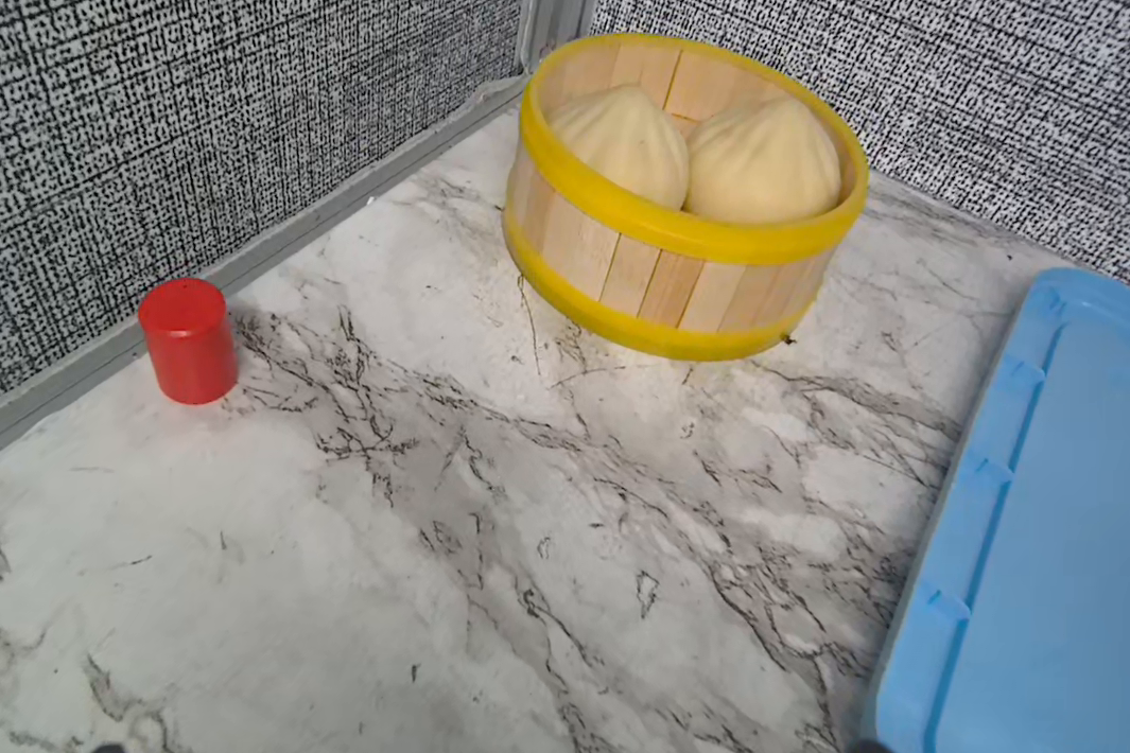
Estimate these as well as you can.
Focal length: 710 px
Operator: Which would need the larger protective sleeve, the yellow steamer basket @ (681, 285) or the red cup?
Robot: the yellow steamer basket
Operator: Would a sleeve tailored to the yellow steamer basket @ (681, 285) be too loose on the red cup?
Robot: yes
